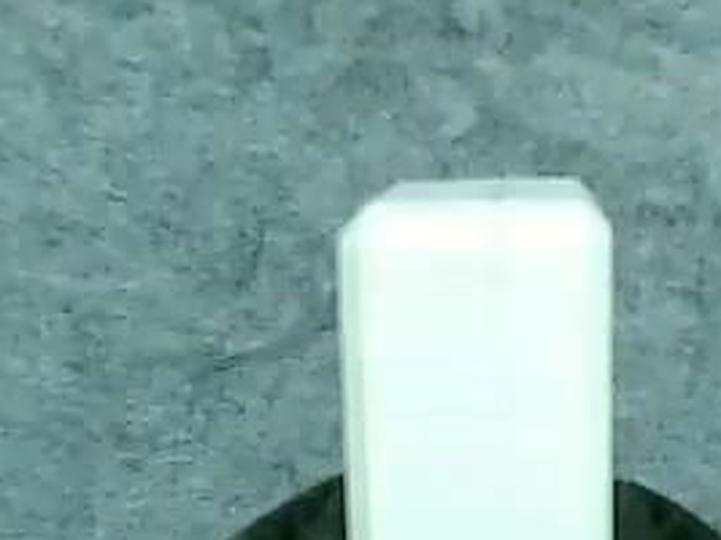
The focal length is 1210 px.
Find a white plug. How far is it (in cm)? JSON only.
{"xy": [476, 284], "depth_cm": 10.5}
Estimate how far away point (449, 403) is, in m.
0.11
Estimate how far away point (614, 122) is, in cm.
16.8
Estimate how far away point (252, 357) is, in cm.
18.2
